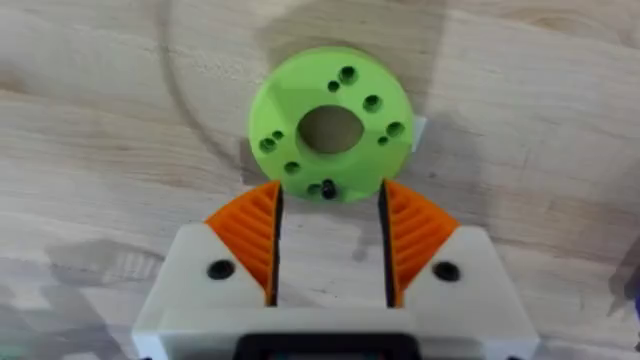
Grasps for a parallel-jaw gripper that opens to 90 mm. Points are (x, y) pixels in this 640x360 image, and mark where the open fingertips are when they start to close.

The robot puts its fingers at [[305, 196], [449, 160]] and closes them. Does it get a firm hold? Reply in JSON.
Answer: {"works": false, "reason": "slips"}

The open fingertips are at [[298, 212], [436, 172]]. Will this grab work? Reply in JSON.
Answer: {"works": false, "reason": "slips"}

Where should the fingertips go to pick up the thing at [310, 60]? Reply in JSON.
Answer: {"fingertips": [[235, 121], [324, 123]]}

